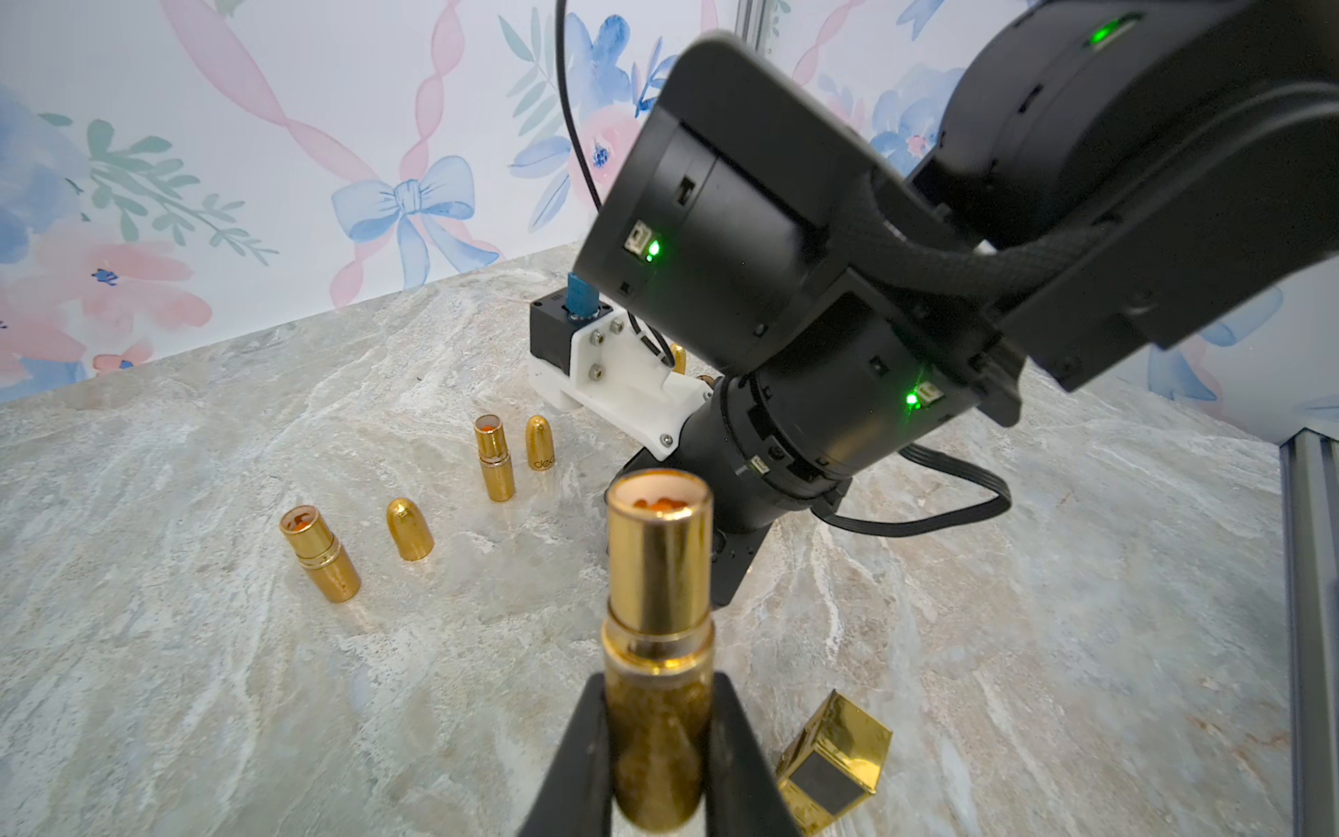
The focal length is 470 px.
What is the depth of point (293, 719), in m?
0.221
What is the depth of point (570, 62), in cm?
53.2
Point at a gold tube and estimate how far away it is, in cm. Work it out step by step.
Location: (657, 635)
Opposite edges: (604, 650), (713, 650)
Size in pixels = 713 - 604 = 109 px
Actual size ≈ 1.8 cm
Depth = focal length × actual size / size in pixels = 470 × 1.8 / 109 = 7.8 cm
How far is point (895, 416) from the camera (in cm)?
13.9
